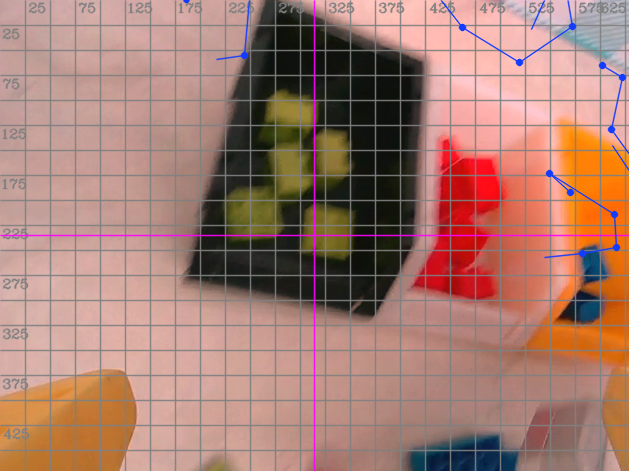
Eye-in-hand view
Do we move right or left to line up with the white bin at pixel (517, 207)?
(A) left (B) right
(B) right
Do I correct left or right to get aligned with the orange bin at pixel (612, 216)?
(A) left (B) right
(B) right
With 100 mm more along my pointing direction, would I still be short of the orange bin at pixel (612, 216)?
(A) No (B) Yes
(B) Yes
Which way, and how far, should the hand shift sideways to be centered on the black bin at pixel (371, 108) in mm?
right 6 mm
